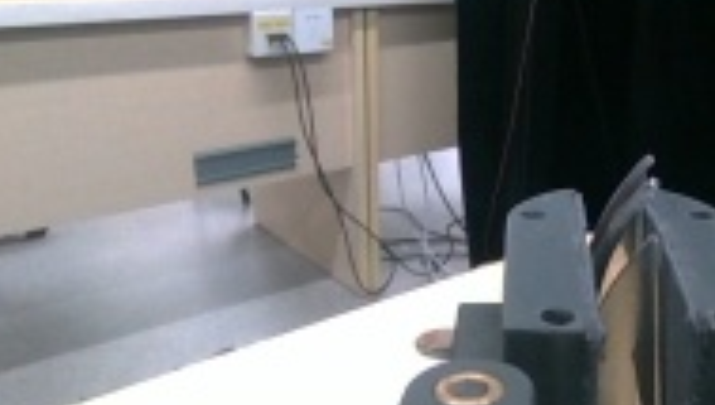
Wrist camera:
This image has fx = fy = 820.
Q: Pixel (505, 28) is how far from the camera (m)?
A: 1.570 meters
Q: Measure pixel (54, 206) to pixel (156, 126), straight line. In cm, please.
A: 21.9 centimeters
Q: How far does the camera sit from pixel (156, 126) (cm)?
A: 160.0 centimeters
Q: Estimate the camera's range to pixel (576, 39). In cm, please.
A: 159.5 centimeters
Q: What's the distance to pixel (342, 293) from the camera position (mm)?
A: 1956 millimeters
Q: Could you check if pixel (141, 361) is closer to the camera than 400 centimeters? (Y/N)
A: Y
